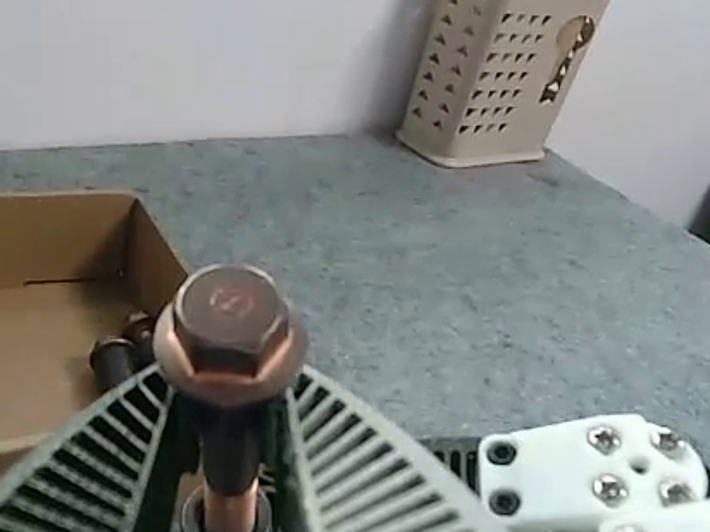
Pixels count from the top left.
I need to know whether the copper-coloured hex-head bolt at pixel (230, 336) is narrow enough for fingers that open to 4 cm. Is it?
Yes.
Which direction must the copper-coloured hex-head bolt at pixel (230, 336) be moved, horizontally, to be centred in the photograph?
right
